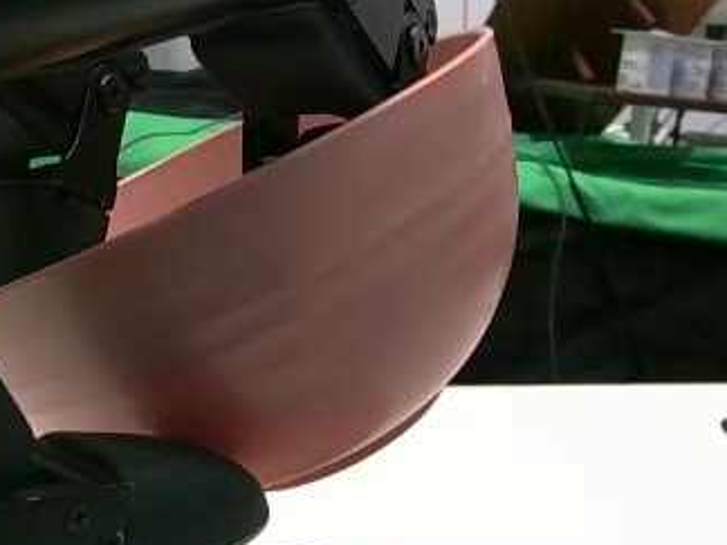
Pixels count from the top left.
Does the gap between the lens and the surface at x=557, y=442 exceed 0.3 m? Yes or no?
Yes.

